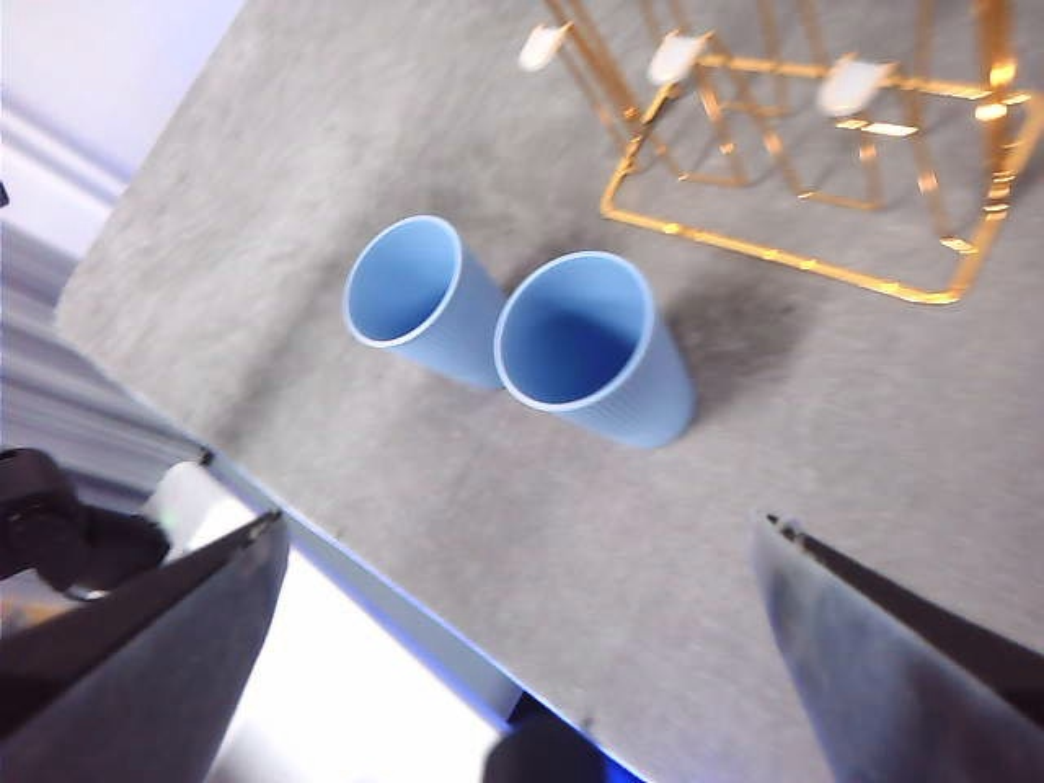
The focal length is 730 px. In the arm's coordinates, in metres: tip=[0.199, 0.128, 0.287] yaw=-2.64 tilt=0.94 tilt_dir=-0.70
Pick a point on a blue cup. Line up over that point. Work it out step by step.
Blue cup: pixel (584, 351)
Where the gripper would land: (800, 703)
Gap right in the picture ≈ -0.084 m
Gap up in the picture ≈ 0.188 m
Picture right, in the arm's axes = (cos(yaw), sin(yaw)) = (cos(-2.64), sin(-2.64)) = (-0.877, -0.481)
Picture up, in the arm's axes = (-sin(yaw), cos(yaw)) = (0.481, -0.877)
Move = gap right · picture right + gap up · picture up = -0.084 · (-0.877, -0.481) + 0.188 · (0.481, -0.877) = (0.164, -0.124) m
Goal = tip + move = (0.199, 0.128) + (0.164, -0.124) = (0.363, 0.004) m
Length of the move = √(0.164² + (-0.124)²) = 0.206 m
Lined up before the move (within 0.02 m)? 0.206 ≥ 0.02, so no
